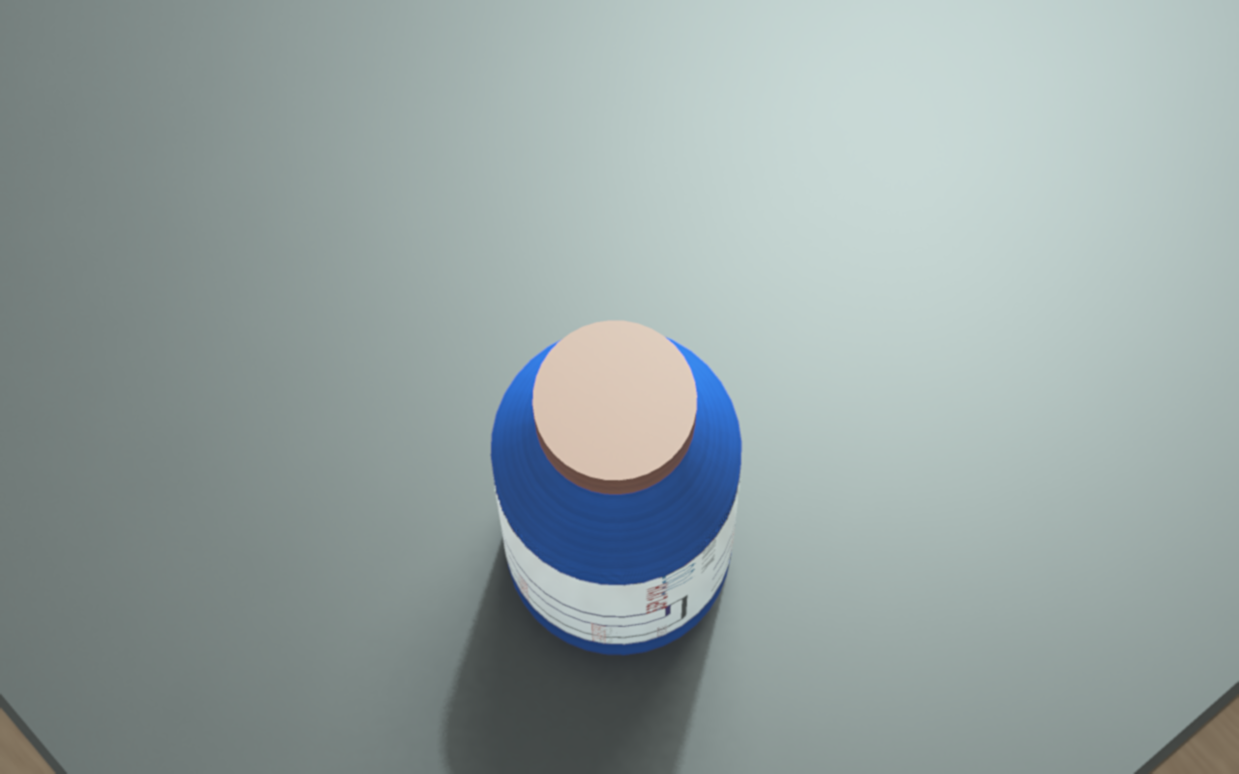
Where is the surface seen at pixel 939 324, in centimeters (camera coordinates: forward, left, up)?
(90.3, -7.0, 1.4)

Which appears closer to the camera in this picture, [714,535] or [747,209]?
[714,535]

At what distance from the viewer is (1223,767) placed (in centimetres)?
164.7

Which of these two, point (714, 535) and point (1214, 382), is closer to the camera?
point (714, 535)

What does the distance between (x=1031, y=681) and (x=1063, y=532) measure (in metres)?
0.03

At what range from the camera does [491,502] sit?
0.90 m

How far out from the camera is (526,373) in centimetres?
79.6

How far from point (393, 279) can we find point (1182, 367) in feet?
0.57

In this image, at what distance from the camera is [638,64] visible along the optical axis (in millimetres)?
917

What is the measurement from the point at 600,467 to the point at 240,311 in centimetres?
17.3

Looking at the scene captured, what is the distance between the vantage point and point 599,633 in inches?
33.92

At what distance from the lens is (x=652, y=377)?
758 millimetres

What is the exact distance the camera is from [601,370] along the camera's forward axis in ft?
2.49

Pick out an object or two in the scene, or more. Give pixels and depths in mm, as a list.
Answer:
- bottle (617, 487): 760 mm

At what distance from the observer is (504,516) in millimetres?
810

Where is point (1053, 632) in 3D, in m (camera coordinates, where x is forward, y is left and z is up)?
(0.887, -0.093, -0.053)

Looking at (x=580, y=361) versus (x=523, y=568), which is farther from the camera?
(x=523, y=568)

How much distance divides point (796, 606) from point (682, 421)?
0.464 ft
